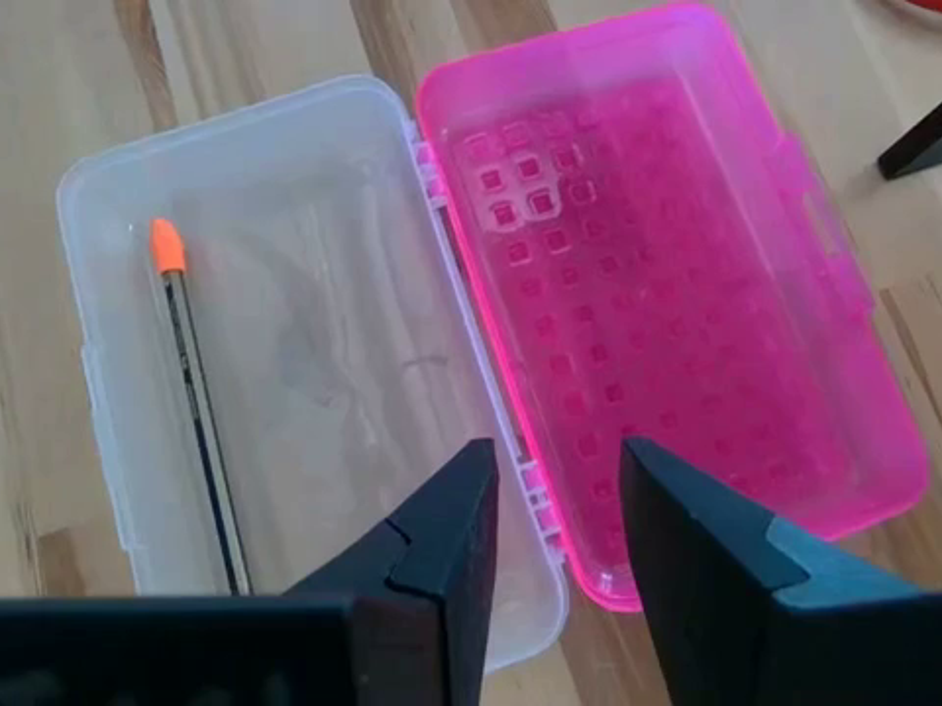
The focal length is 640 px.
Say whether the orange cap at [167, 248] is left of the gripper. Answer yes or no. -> Yes.
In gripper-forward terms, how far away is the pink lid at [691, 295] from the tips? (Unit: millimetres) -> About 162 mm.
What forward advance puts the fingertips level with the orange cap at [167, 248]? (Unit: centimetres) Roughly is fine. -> About 16 cm.
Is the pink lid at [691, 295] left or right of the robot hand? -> Right.
